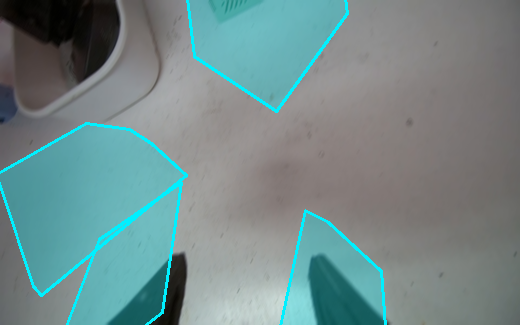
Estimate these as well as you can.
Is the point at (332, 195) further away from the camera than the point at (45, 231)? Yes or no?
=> No
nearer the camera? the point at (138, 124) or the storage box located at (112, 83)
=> The storage box located at (112, 83)
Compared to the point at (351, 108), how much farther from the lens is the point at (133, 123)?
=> Approximately 2.6 inches
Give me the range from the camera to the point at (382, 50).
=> Approximately 7.3 inches
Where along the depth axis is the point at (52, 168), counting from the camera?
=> Approximately 10.7 inches
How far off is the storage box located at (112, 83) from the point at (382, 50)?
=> Approximately 11.4 inches
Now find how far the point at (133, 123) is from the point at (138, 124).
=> Approximately 0.3 inches
